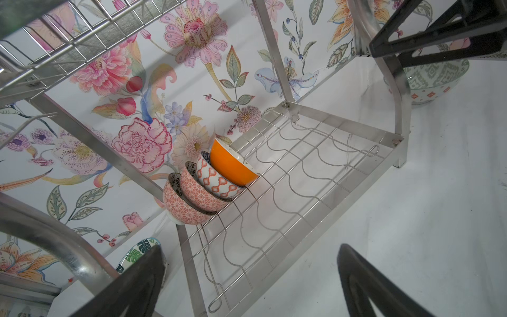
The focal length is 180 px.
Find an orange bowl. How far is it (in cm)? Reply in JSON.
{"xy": [229, 164], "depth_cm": 30.4}
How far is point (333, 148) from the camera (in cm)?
37.9
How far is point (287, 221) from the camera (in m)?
0.319
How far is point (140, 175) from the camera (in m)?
0.354
